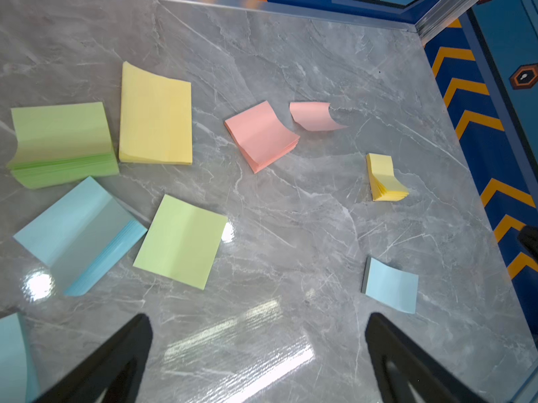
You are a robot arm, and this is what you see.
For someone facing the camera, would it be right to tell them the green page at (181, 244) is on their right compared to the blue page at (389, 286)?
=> yes
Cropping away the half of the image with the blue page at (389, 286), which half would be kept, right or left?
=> left
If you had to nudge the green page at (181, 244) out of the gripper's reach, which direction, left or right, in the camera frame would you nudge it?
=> left
